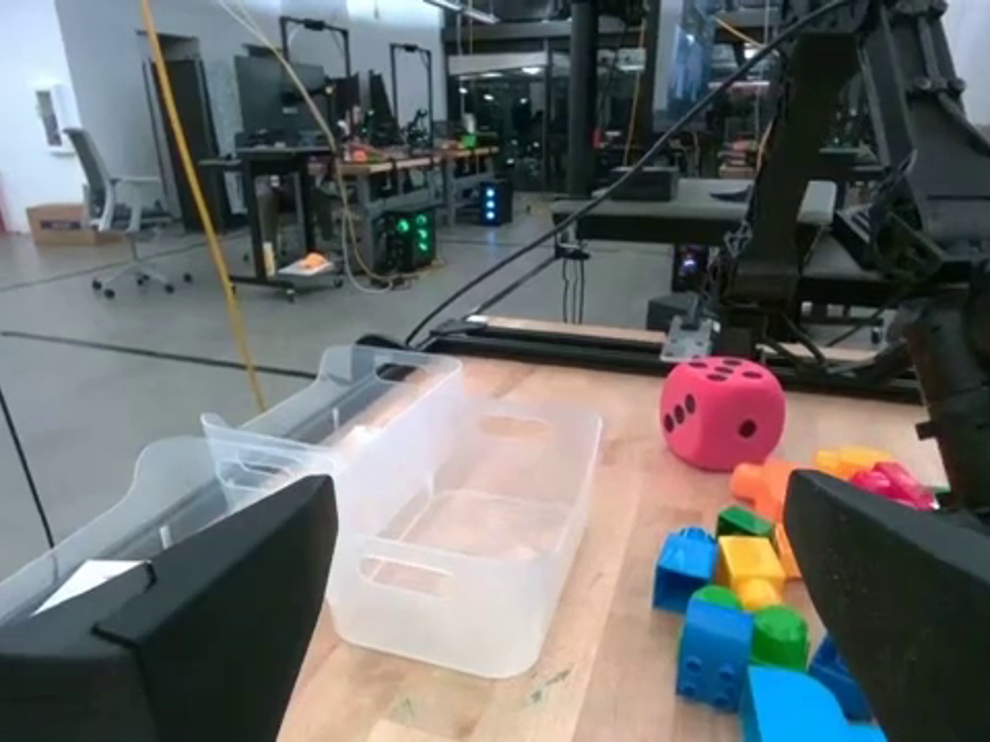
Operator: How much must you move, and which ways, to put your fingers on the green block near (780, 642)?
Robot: It needs 133mm to the right, 183mm down and 172mm forward.
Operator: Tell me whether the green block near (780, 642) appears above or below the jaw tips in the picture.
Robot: In the picture, the green block near (780, 642) is below the jaw tips.
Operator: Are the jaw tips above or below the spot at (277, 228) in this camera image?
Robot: The jaw tips appear below the spot at (277, 228) in the camera image.
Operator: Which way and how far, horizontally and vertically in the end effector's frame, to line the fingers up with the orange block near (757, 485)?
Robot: To line the gripper up with the orange block near (757, 485) in its own frame, it should move 183mm to the right and 186mm down.
